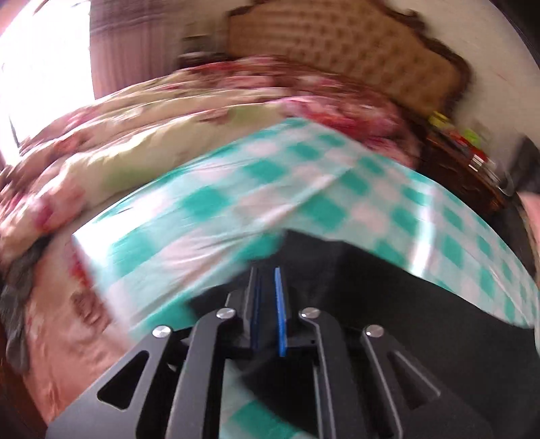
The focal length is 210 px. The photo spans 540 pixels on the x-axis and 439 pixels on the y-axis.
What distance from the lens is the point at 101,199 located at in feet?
1.22

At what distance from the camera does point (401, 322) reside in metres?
0.17

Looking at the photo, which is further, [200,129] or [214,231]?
[200,129]

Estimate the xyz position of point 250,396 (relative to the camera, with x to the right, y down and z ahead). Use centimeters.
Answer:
(-1.6, 14.6, 12.9)

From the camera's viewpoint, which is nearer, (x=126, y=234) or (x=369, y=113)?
(x=126, y=234)

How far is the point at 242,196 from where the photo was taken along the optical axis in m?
0.28

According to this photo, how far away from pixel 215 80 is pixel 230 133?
2.178 feet

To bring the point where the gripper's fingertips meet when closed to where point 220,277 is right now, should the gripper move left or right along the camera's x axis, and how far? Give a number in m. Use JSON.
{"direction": "left", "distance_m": 0.048}

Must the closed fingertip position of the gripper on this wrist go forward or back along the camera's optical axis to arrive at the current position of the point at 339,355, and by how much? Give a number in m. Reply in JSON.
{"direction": "back", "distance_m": 0.078}

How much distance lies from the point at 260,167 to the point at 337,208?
13.6 cm

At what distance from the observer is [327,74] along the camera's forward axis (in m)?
1.00

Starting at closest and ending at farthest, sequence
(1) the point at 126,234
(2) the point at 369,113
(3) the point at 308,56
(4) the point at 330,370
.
(4) the point at 330,370 → (1) the point at 126,234 → (2) the point at 369,113 → (3) the point at 308,56

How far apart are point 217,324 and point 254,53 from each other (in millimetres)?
2094

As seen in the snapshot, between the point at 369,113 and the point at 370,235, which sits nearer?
the point at 370,235

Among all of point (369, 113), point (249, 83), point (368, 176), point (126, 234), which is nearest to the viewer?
point (126, 234)

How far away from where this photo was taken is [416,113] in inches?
36.16

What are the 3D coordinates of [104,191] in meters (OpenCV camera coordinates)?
(-0.383, -0.070, 0.368)

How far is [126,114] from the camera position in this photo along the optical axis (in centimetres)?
54.6

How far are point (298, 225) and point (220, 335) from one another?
0.665ft

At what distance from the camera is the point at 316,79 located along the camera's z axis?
36.83 inches

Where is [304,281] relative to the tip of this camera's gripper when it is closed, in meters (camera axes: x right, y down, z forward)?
(0.030, 0.016, 0.043)

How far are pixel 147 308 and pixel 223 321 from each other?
0.14 metres

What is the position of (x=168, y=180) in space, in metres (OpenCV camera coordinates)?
(-0.155, -0.064, 0.289)

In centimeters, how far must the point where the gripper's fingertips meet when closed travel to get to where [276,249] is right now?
8.7

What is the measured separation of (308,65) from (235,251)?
1625mm

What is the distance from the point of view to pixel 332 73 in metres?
1.08

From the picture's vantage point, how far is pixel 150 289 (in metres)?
0.17
